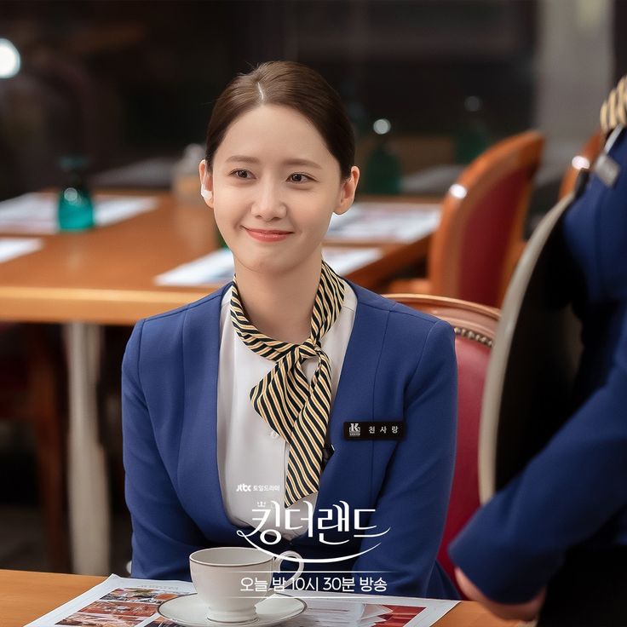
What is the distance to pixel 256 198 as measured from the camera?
228 centimetres

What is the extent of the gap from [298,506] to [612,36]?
5.05m

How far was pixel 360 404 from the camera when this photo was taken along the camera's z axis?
93.6 inches

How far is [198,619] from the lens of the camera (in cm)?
203

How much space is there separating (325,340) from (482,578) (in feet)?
2.49

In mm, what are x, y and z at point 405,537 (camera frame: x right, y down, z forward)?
(91, 221, 2414)

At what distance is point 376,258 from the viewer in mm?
5316

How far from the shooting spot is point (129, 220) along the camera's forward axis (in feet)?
22.1

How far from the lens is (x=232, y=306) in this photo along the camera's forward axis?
7.98ft

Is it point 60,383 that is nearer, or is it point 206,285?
point 206,285

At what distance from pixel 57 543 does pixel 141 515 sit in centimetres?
320

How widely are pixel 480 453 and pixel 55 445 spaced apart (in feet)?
13.8

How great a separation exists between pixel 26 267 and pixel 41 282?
1.21 feet

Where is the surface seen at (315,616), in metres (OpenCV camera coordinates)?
(0.00, 0.26, 2.08)

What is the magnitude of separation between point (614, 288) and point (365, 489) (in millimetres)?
714

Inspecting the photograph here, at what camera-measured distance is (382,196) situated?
7664 mm

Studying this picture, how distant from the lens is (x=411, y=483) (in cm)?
240

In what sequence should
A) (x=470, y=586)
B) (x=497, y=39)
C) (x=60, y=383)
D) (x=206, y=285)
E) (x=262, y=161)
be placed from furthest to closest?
(x=497, y=39) → (x=60, y=383) → (x=206, y=285) → (x=262, y=161) → (x=470, y=586)

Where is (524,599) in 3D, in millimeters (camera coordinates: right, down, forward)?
(149, 202, 1723)

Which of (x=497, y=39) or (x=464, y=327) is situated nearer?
(x=464, y=327)

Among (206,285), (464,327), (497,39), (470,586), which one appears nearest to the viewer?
(470,586)

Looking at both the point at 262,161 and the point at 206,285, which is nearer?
the point at 262,161

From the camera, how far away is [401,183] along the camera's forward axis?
7.73 m
